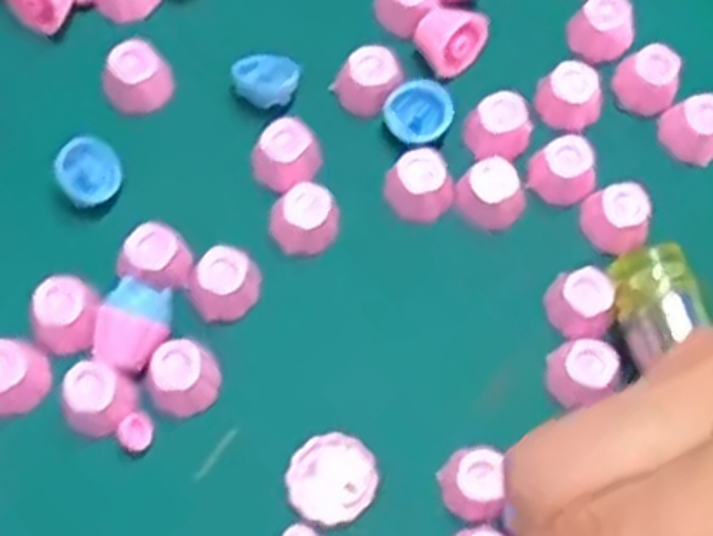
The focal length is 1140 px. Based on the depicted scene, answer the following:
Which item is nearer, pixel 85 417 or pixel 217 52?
pixel 85 417

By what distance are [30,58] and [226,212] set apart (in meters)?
0.080

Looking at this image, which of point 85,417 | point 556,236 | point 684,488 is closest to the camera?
point 684,488

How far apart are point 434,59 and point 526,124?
35 millimetres

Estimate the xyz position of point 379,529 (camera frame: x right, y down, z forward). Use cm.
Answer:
(0.6, 7.0, 30.6)

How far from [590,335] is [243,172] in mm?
113

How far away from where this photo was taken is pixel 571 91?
343mm

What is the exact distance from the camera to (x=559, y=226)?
0.341 metres

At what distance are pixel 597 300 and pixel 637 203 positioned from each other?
33mm

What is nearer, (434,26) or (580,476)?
(580,476)

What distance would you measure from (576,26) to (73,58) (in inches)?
6.21

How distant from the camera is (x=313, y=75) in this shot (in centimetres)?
35.6

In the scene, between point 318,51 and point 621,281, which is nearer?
point 621,281

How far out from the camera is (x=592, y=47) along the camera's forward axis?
1.169 feet

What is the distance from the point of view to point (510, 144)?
34.1 centimetres

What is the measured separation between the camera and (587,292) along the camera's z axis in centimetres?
32.0

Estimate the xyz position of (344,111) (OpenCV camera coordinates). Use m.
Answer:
(-0.004, -0.048, 0.352)

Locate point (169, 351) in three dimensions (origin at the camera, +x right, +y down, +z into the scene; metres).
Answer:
(-0.050, 0.022, 0.308)

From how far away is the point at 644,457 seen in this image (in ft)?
0.591

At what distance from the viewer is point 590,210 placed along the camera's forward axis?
0.333 m

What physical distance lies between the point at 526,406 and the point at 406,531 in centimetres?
4.9

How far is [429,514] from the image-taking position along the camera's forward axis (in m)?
0.307

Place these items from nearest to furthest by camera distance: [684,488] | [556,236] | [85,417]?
[684,488], [85,417], [556,236]
